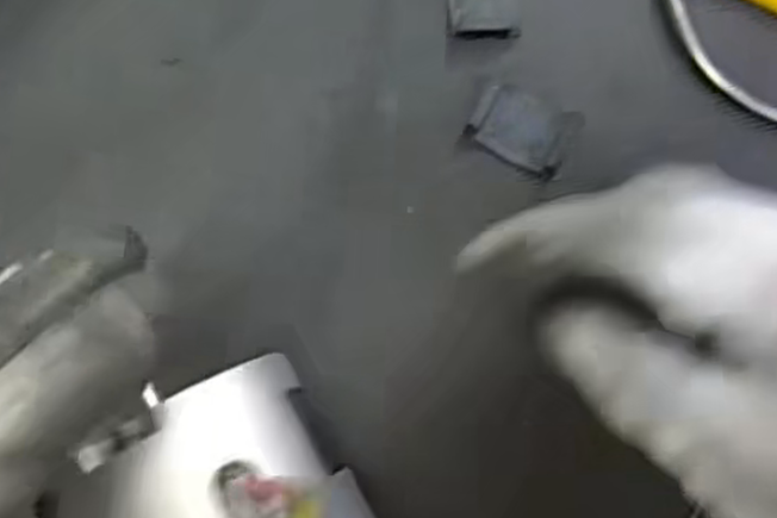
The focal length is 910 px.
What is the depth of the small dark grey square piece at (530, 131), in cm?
32.3
